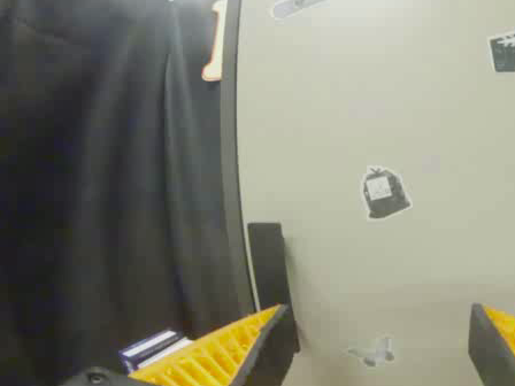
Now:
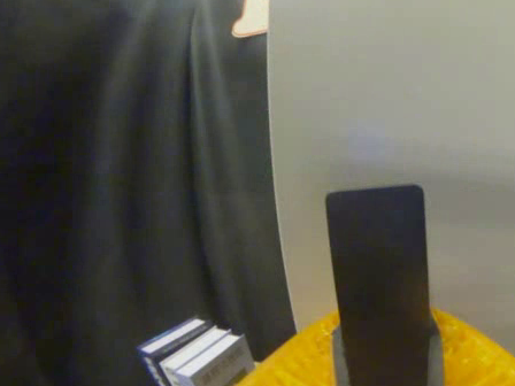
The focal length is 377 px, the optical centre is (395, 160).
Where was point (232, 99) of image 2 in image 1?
[201, 137]
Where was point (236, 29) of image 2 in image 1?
[204, 73]
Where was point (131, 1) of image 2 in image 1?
[112, 43]
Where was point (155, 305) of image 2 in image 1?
[133, 317]
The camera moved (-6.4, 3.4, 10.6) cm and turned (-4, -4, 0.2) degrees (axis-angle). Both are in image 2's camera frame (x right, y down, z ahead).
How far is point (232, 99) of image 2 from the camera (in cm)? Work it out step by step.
Match in image 1: (201, 137)
Lens distortion: too large to triangulate
Depth by eye ≈ 83.1 cm
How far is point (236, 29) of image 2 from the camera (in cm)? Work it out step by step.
Match in image 1: (204, 73)
Lens distortion: too large to triangulate
Depth by eye ≈ 82.6 cm
